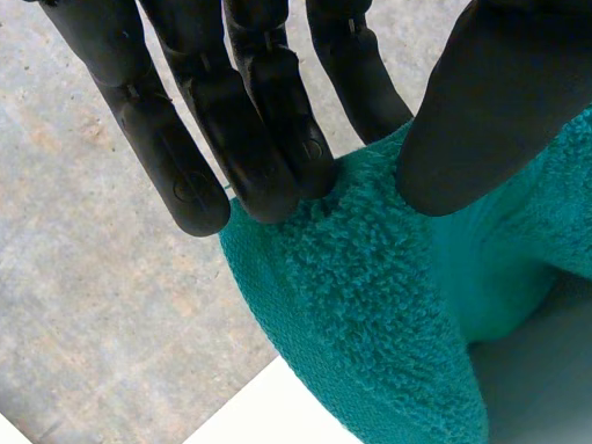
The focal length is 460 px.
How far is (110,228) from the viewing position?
634mm

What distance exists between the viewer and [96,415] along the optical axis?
0.63 m

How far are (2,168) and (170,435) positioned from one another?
1.393ft

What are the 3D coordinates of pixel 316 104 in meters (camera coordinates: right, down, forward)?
(0.033, -0.179, 0.697)

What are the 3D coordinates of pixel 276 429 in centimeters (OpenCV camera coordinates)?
(-2.0, 22.0, 47.9)

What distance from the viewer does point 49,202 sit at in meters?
0.62

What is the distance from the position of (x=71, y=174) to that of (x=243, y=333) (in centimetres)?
32.2

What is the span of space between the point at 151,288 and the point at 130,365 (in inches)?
4.34

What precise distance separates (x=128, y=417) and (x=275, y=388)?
0.22 meters

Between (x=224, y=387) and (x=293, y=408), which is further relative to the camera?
(x=224, y=387)

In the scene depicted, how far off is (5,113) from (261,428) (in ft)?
1.69

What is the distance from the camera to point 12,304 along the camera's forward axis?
0.61m

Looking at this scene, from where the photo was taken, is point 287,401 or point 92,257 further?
point 92,257

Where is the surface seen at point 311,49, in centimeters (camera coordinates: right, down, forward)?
(2.4, -26.4, 69.6)

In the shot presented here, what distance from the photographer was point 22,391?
610 mm

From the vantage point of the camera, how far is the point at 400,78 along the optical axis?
725 millimetres

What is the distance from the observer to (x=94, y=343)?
2.061 feet

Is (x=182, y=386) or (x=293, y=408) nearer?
(x=293, y=408)

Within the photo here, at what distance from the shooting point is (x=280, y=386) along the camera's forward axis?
569 mm

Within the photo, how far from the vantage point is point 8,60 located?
0.61 metres

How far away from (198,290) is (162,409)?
17.4 centimetres
